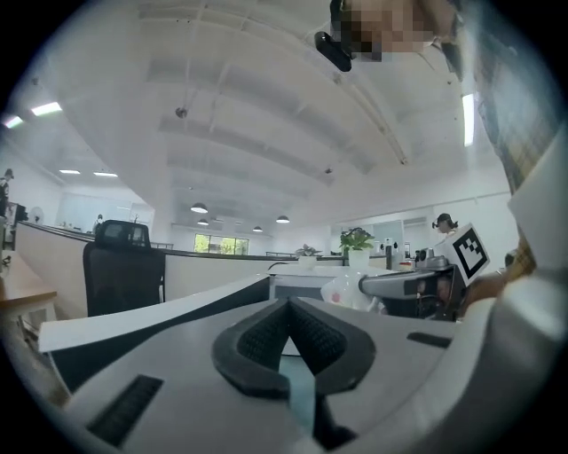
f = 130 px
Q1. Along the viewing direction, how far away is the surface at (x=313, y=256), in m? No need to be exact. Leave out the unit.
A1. 0.4

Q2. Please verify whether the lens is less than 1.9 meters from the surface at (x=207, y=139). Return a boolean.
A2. False

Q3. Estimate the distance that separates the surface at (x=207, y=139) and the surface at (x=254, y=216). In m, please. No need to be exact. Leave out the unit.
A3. 3.7

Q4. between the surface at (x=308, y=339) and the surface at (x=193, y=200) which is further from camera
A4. surface at (x=193, y=200)

